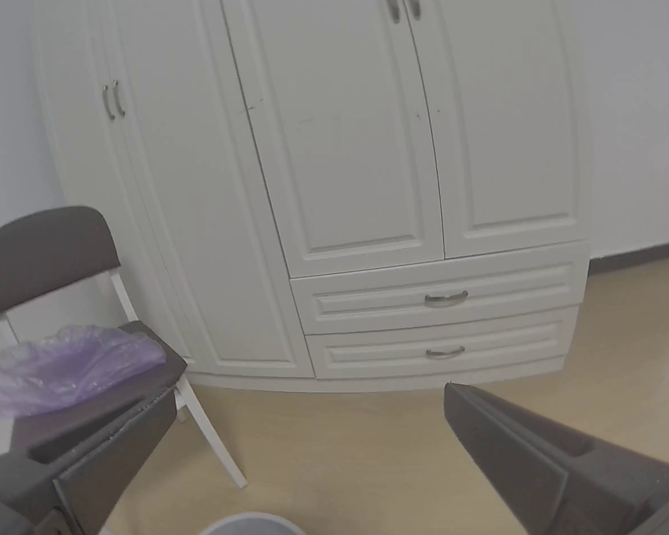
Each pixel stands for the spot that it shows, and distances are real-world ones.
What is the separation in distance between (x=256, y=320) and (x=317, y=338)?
0.624ft

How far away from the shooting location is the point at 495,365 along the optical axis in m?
0.808

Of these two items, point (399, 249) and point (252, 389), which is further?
point (252, 389)

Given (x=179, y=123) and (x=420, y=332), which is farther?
(x=420, y=332)

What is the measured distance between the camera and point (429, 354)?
819 millimetres

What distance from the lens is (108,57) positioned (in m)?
0.561

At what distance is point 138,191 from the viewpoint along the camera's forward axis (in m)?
0.728

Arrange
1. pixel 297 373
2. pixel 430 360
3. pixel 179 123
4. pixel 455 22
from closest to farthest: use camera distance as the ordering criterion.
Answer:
1. pixel 455 22
2. pixel 179 123
3. pixel 430 360
4. pixel 297 373

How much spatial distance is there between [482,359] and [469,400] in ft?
2.802

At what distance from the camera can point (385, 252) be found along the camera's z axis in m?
0.711

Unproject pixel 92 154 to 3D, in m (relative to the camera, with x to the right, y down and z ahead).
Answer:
(-0.755, -0.347, 0.693)

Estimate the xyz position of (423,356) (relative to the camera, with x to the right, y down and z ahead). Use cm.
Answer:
(25.9, 25.6, 82.7)

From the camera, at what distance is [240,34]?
1.728 feet

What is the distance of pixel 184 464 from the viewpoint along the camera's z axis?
2.391ft

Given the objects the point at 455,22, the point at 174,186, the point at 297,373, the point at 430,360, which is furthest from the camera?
the point at 297,373

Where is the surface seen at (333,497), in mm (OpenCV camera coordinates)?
(8, 563, 619)

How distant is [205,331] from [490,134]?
981 mm

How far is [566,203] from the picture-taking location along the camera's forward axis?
59.6 centimetres

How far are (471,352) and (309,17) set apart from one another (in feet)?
3.099

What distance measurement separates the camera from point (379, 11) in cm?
48.3

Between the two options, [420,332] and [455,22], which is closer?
[455,22]

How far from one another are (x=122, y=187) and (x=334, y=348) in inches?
31.87

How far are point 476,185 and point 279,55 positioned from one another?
0.527m
